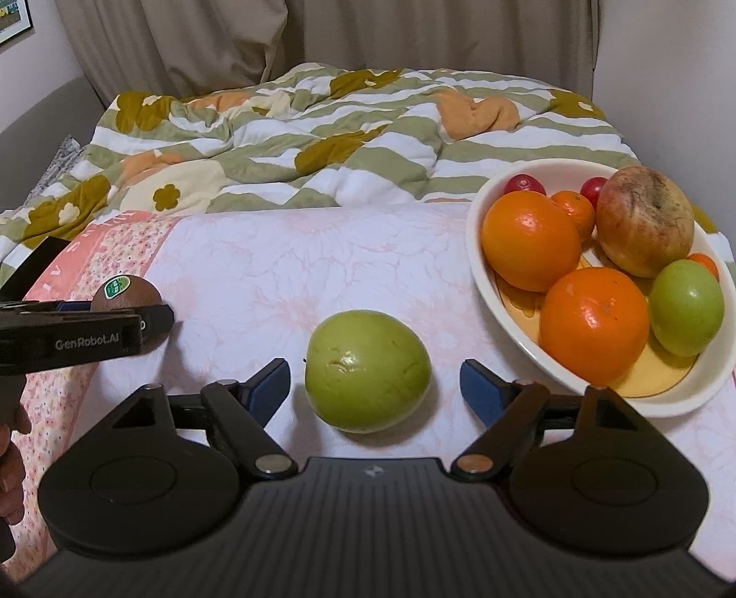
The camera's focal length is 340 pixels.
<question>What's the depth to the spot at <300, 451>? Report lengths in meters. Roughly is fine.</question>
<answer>Somewhere near 0.15 meters.</answer>
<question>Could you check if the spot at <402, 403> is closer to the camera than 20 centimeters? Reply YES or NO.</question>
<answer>YES</answer>
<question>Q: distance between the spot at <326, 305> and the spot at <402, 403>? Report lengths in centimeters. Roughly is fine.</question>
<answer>It comes to 9 centimeters.</answer>
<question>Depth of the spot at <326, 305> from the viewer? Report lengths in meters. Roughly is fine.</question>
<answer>I'd say 0.20 meters.</answer>
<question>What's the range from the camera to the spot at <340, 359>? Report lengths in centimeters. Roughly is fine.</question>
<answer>13 centimeters from the camera.</answer>
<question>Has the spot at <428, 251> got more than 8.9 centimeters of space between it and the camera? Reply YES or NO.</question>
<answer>YES</answer>
